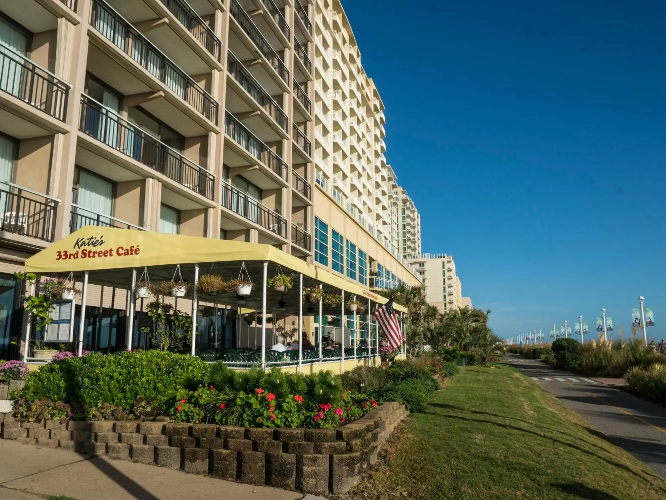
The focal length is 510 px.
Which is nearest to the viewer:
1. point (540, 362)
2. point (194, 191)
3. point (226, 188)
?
point (194, 191)

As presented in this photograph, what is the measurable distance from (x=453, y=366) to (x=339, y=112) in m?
27.9

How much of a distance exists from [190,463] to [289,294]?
10.6m

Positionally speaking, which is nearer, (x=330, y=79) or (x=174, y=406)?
(x=174, y=406)

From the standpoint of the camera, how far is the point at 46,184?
1380cm

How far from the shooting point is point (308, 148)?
34.2m

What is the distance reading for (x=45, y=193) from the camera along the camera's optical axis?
13671 millimetres

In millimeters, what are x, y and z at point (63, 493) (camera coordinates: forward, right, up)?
(5897, -3074, -2781)

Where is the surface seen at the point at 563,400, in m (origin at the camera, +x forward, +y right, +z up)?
(19.86, 9.06, -5.93)

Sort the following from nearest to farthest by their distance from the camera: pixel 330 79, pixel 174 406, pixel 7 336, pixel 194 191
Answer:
pixel 174 406, pixel 7 336, pixel 194 191, pixel 330 79

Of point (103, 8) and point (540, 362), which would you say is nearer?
point (103, 8)

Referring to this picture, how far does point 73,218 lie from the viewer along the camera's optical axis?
1553 centimetres

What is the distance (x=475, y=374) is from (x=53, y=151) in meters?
21.7

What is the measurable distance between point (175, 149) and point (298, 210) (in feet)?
39.0

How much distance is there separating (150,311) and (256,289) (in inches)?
194

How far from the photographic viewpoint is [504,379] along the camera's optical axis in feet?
78.1

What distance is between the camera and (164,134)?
2129cm

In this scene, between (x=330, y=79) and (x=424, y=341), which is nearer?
(x=424, y=341)

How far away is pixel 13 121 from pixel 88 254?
16.6 feet

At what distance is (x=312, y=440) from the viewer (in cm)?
651

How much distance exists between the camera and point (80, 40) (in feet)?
48.5

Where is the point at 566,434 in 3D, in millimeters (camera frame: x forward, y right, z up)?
(10841, 5016, -3956)

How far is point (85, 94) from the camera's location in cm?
1572
